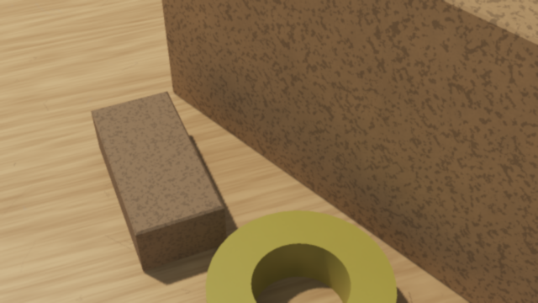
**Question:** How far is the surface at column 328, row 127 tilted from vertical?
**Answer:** about 0 degrees

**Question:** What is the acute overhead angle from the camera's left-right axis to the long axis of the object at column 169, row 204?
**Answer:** about 67 degrees

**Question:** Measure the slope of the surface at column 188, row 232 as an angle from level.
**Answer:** about 90 degrees

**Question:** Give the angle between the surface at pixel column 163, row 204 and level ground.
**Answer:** about 0 degrees

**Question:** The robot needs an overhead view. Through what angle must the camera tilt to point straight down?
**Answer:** about 45 degrees

